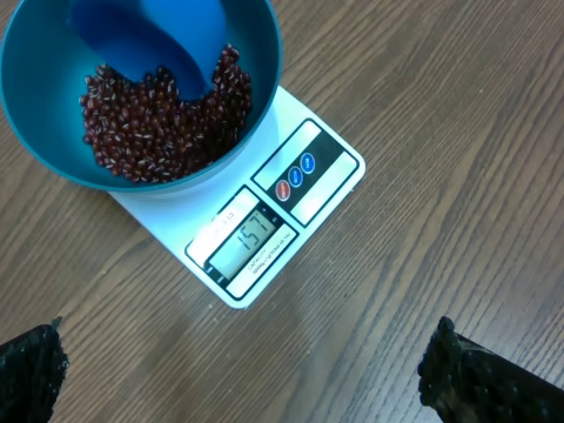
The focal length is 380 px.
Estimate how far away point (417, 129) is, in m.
0.32
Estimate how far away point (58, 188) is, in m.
0.31
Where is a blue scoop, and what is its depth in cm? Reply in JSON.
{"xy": [146, 34], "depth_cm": 21.8}
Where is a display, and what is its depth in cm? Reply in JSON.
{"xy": [247, 239], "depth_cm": 28.2}
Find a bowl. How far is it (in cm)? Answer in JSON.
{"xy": [46, 59], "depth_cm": 25.3}
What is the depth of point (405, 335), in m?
0.28
